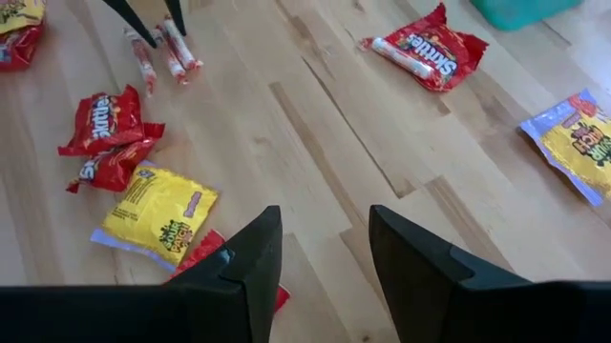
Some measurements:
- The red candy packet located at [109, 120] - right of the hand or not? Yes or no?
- no
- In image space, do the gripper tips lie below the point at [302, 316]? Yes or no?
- no
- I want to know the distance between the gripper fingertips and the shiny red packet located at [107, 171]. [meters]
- 0.219 meters
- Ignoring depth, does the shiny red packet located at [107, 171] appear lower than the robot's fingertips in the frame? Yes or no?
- no
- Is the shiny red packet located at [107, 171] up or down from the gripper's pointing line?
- down
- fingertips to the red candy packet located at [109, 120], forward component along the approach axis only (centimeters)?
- 17.4 centimeters
